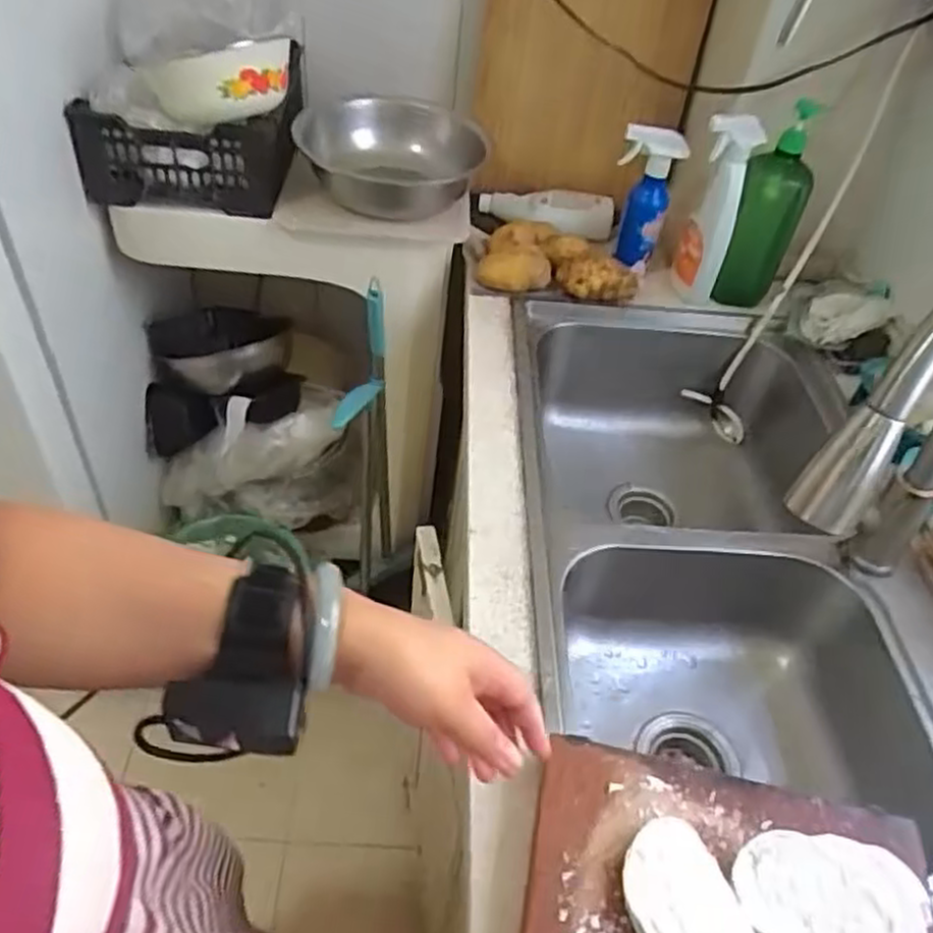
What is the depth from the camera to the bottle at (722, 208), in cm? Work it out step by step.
Opposite edges: (742, 114), (689, 302)
True span parallel to the image plane ≈ 27.7 cm
Apparent span = √((742 − 689)² + (302 − 114)²) = 195 px
Focal length ≈ 760 px
Distance from the camera = focal length × true span ÷ apparent span = 760 × 27.7 ÷ 195 = 108.0 cm
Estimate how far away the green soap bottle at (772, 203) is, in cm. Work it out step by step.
Opposite edges: (803, 99), (742, 307)
True span parallel to the image plane ≈ 31.4 cm
Apparent span = √((803 − 742)² + (307 − 99)²) = 217 px
Distance from the camera = focal length × true span ÷ apparent span = 760 × 31.4 ÷ 217 = 110.0 cm
